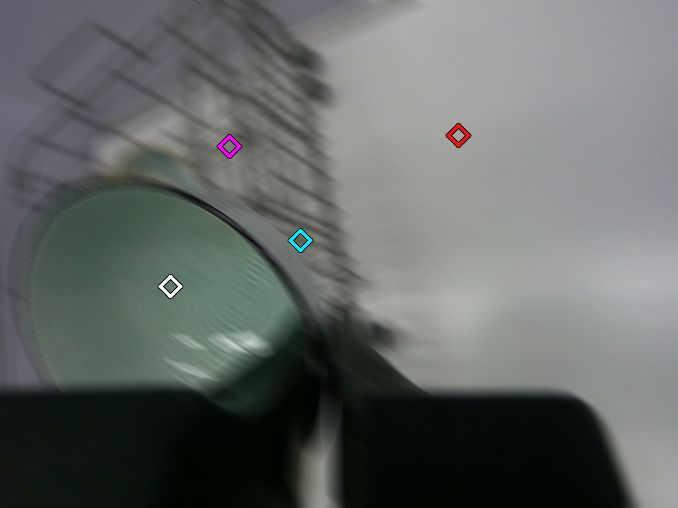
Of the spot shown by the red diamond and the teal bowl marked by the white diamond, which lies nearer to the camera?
the teal bowl marked by the white diamond

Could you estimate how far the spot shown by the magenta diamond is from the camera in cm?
58.6 centimetres

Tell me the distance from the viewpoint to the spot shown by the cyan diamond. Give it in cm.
51.1 centimetres

